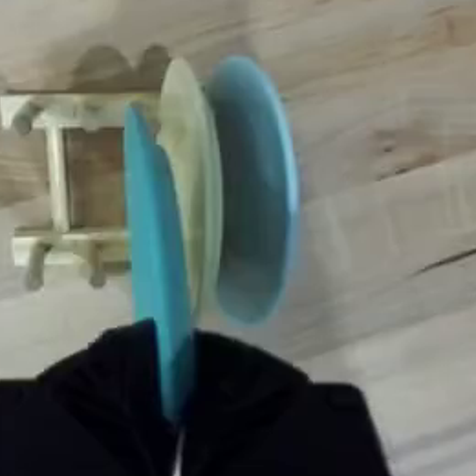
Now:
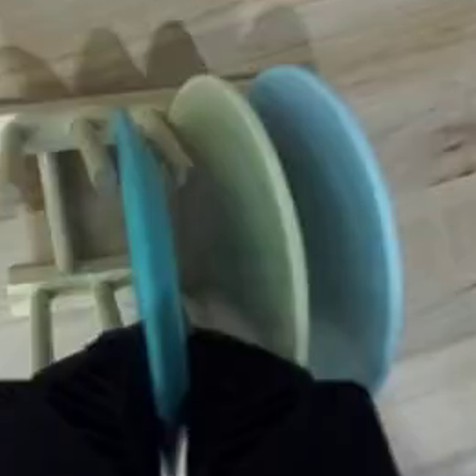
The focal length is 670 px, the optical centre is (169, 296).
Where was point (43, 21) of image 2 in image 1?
[60, 44]
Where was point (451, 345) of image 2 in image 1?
[406, 327]
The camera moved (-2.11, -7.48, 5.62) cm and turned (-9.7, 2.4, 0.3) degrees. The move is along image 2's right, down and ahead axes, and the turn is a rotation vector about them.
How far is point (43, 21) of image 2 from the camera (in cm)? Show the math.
Same point in image 1: (60, 44)
Lens distortion: small
With the camera's turn undone = (60, 44) rotated by (9.7, -2.4, -0.3) degrees = (19, -98)
Shift in y = -98 - 21 = -119 px
Pixels from centre = -98 - 296 = -394 px
Depth = (focal length * move down - pixels from centre * move ahead) / shift = (670 * (-7.48) - (-394) * 5.62) / (-119) = (-5011.6 - (-2214.28)) / (-119) = -2797.32 / (-119) = 23.5 cm
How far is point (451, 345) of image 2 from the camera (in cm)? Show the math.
Same point in image 1: (406, 327)
Lens distortion: small
With the camera's turn undone = (406, 327) rotated by (9.7, -2.4, -0.3) degrees = (376, 212)
Shift in y = 212 - 345 = -133 px
Pixels from centre = 212 - 296 = -84 px
Depth = (focal length * move down - pixels from centre * move ahead) / shift = (670 * (-7.48) - (-84) * 5.62) / (-133) = (-5011.6 - (-472.08)) / (-133) = -4539.52 / (-133) = 34.1 cm
